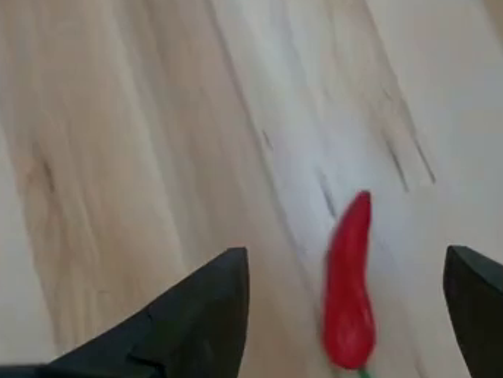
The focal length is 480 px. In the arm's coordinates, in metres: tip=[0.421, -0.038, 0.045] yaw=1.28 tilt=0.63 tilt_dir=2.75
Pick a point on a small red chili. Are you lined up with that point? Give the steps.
Small red chili: at (347, 309)
Going straight down, the gripper lands at: (325, 283)
Offset right in the picture ~ 0.006 m
Offset up in the picture ~ -0.009 m
Picture right, in the arm's axes = (cos(yaw), sin(yaw)) = (cos(1.28), sin(1.28)) = (0.287, 0.958)
Picture up, in the arm's axes = (-sin(yaw), cos(yaw)) = (-0.958, 0.287)
Move = offset right * picture right + offset up * picture up = 0.006 * (0.287, 0.958) + (-0.009) * (-0.958, 0.287) = (0.010, 0.003) m
Goal = tip + move = (0.421, -0.038) + (0.010, 0.003) = (0.431, -0.035) m
Length of the move = sqrt(0.010**2 + 0.003**2) = 0.010 m
Lined up (within 0.02 m)? 0.010 < 0.02, so yes
